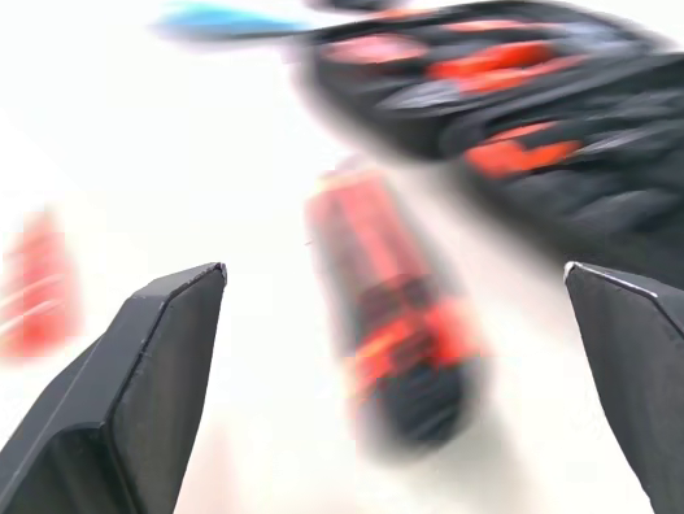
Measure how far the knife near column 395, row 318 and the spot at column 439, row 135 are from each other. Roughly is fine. 13 centimetres
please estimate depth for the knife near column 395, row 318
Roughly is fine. 16 centimetres
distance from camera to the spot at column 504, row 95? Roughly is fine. 27 centimetres
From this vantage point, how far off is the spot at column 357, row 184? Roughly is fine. 23 centimetres
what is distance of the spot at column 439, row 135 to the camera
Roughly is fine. 26 centimetres
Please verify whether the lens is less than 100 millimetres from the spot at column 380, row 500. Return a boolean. false
